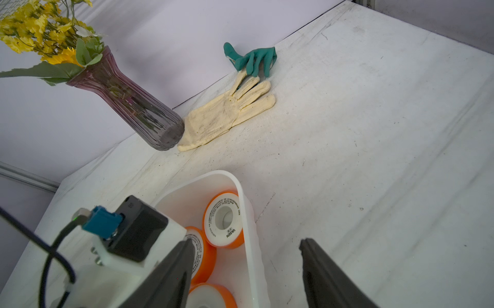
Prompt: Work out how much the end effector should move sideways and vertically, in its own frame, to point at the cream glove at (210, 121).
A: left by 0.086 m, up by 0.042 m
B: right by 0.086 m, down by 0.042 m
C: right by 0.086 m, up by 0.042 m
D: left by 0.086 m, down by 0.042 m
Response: D: left by 0.086 m, down by 0.042 m

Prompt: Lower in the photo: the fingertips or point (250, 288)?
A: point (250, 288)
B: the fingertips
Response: A: point (250, 288)

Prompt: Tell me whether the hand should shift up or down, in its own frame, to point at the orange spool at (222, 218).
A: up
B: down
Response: B: down

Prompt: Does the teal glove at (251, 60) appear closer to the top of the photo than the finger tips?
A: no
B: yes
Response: B: yes

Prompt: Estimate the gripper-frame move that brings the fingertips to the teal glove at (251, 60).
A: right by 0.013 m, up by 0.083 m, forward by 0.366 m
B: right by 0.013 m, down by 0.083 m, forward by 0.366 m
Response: A: right by 0.013 m, up by 0.083 m, forward by 0.366 m

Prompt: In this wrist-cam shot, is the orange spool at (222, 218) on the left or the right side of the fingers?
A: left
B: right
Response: A: left

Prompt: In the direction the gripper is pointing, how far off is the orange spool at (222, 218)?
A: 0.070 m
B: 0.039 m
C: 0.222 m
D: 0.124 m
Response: D: 0.124 m

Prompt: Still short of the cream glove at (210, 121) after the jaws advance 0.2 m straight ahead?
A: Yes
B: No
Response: A: Yes

